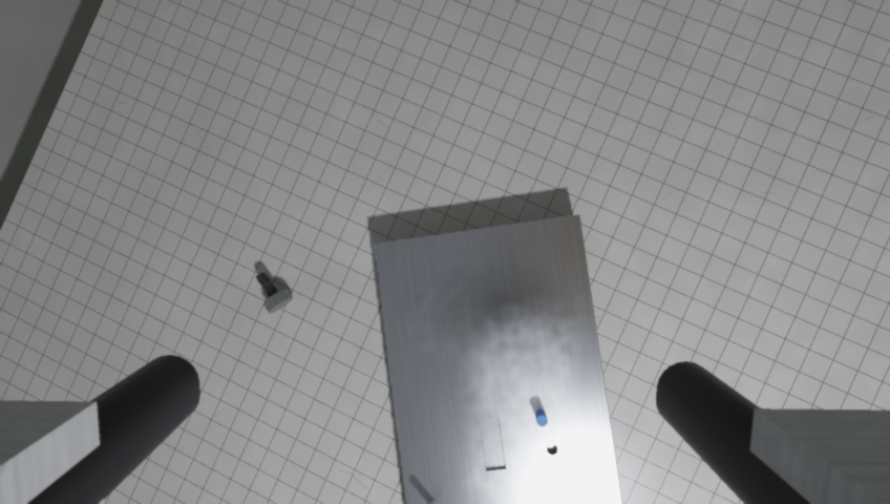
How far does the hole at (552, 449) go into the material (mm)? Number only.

6

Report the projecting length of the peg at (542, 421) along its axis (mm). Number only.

15

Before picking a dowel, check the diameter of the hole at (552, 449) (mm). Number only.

7

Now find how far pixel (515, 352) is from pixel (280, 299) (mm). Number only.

163

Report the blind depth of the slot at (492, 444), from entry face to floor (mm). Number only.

3

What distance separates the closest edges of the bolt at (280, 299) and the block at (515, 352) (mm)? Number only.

67

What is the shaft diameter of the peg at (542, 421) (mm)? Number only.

7

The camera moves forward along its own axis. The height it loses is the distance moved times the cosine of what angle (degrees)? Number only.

7

